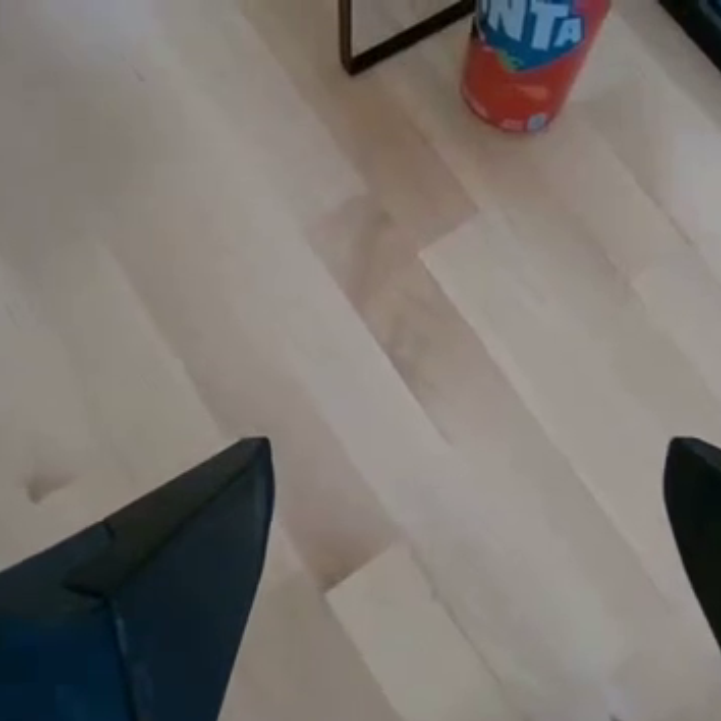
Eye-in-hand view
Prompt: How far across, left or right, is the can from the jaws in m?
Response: 0.047 m to the right, more or less.

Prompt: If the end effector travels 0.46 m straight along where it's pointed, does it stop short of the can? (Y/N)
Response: N

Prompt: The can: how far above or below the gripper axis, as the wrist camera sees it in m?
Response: Estimate: 0.094 m up.

